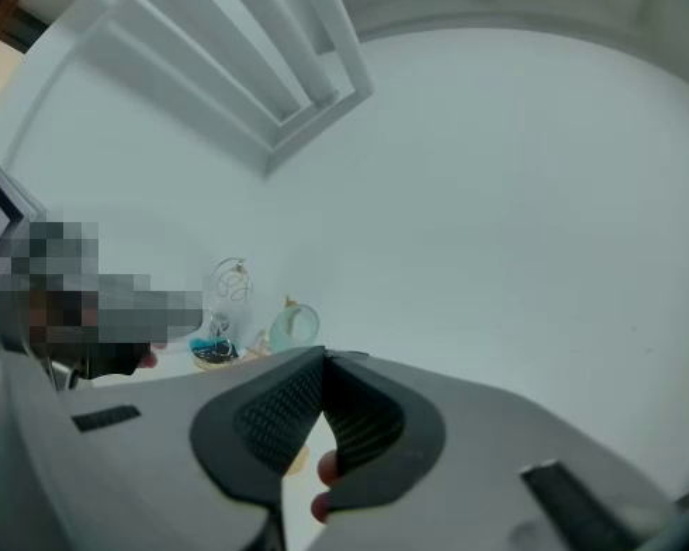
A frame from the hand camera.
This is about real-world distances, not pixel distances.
**Question:** How far do you reckon the spot at <376, 339> is from the spot at <232, 356>?
**Answer:** As the crow flies, the spot at <376, 339> to the spot at <232, 356> is 52.1 centimeters.

**Question:** What's the depth to the spot at <291, 196>?
**Answer:** The photo places the spot at <291, 196> at a depth of 86.7 centimeters.

**Question:** Which object has the greater depth, the spot at <232, 356> or the spot at <485, 159>?
**Answer:** Of the pair the spot at <232, 356> and the spot at <485, 159>, the one farther out is the spot at <232, 356>.

**Question:** Compare the depth of the spot at <470, 346> and the spot at <193, 343>; which is closer to the camera?
**Answer:** Weighing the spot at <470, 346> against the spot at <193, 343> for camera distance, the nearer is the spot at <470, 346>.

